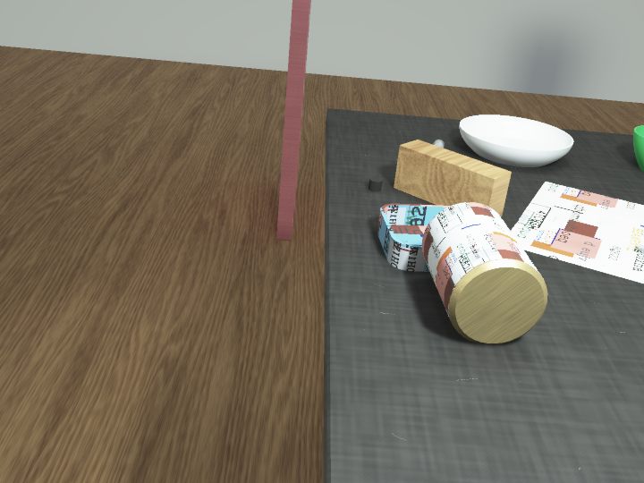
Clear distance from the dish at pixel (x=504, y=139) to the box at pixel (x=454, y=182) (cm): 13 cm
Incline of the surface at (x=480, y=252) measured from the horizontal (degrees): 25°
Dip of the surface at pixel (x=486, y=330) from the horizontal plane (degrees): 90°
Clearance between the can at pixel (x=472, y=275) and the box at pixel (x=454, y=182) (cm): 12 cm
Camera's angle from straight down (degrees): 64°
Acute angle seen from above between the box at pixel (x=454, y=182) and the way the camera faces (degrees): 50°
